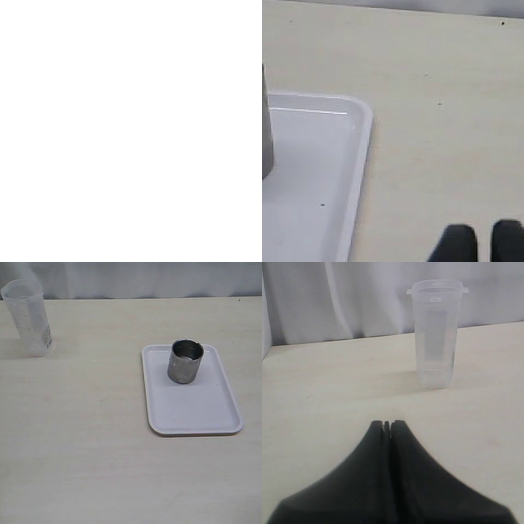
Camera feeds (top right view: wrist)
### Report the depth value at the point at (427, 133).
49 centimetres

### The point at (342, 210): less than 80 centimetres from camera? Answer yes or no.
yes

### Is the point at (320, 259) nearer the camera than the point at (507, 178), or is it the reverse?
the point at (320, 259)

